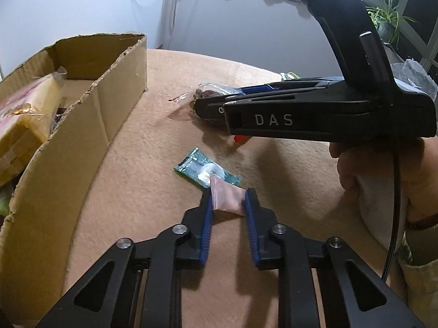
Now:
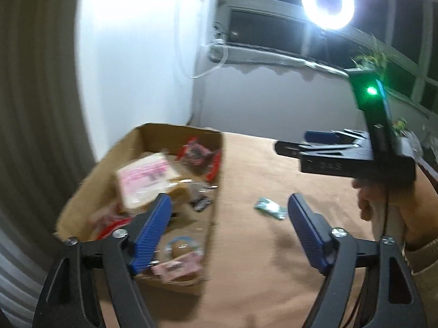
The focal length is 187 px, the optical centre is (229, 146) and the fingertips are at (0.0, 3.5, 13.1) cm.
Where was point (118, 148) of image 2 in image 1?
[13, 78]
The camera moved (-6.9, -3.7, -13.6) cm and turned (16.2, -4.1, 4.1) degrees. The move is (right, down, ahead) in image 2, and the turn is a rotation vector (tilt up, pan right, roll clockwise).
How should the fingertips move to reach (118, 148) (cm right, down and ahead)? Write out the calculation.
Match in image 1: (13, 78)
Lens distortion: too large to triangulate
Estimated depth ≈ 26.2 cm
Right of the camera ≈ -17.8 cm
Down from the camera ≈ 0.3 cm
From the fingertips = (right, down, depth) - fingertips = (-17.8, 0.3, 26.2) - (0.0, 3.5, 13.1) = (-17.8, -3.2, 13.1) cm
Between the fingers? no
